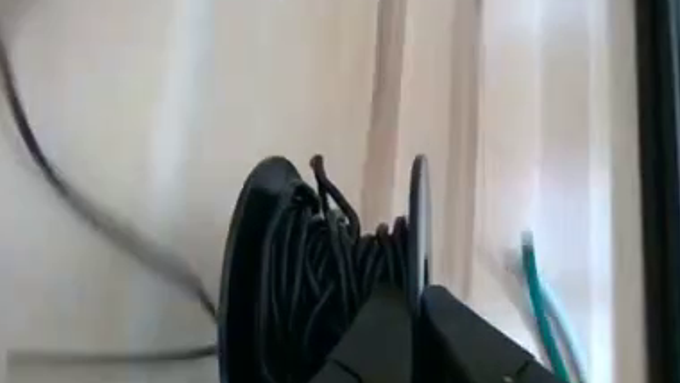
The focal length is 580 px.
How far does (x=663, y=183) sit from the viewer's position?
319mm

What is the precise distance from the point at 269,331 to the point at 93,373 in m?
0.052

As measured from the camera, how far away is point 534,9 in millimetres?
285

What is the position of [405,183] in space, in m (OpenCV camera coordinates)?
(0.024, -0.003, 0.211)

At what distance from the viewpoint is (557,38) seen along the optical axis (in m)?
0.295

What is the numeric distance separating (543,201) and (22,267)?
211 mm

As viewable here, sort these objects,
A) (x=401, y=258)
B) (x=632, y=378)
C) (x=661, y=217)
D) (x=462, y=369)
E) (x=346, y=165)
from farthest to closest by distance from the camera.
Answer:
(x=661, y=217) → (x=632, y=378) → (x=346, y=165) → (x=401, y=258) → (x=462, y=369)

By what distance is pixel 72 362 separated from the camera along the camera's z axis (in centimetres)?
13.5

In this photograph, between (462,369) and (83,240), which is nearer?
(462,369)

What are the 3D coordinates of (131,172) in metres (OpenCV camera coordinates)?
(-0.054, -0.005, 0.151)

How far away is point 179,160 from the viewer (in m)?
0.160

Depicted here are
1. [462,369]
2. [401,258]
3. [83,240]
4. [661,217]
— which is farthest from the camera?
[661,217]

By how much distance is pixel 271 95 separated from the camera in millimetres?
182

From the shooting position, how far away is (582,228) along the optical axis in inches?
11.06

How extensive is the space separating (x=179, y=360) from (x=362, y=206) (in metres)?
0.079

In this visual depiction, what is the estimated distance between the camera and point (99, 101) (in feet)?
0.492

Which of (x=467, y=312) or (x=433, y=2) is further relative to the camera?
(x=433, y=2)

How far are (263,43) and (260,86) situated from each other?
1.5 centimetres

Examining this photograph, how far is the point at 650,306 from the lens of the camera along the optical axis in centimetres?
30.4

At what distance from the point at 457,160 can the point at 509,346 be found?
0.526ft

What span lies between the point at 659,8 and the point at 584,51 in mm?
84

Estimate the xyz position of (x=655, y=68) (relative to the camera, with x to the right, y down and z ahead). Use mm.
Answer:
(188, -73, 341)

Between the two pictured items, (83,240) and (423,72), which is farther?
(423,72)
